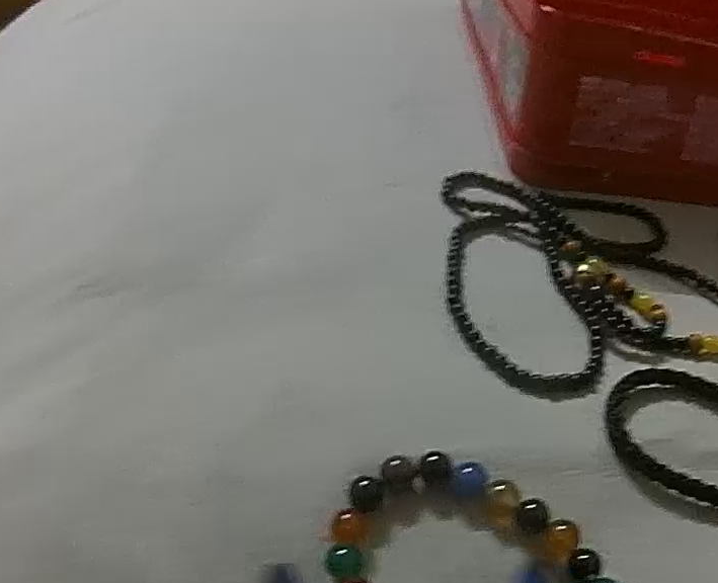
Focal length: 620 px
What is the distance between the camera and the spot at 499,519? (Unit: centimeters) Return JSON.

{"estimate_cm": 12.4}

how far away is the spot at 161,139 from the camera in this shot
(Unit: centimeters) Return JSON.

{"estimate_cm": 25.6}

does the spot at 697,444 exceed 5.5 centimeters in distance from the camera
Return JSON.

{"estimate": true}

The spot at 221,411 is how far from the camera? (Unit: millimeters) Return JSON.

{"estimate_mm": 149}

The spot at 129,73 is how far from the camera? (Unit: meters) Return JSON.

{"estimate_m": 0.320}

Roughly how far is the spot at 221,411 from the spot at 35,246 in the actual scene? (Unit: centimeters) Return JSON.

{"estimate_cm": 11.4}

